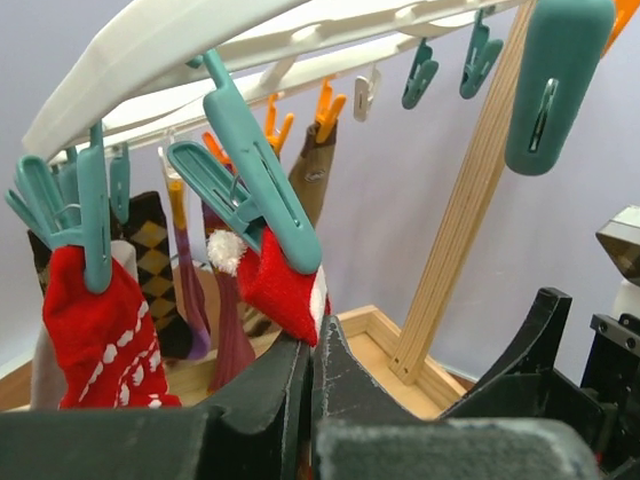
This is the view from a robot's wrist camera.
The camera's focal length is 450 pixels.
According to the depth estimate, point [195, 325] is 0.495 metres from the camera.
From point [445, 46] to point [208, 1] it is 0.562 metres.
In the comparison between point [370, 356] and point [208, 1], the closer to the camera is point [208, 1].
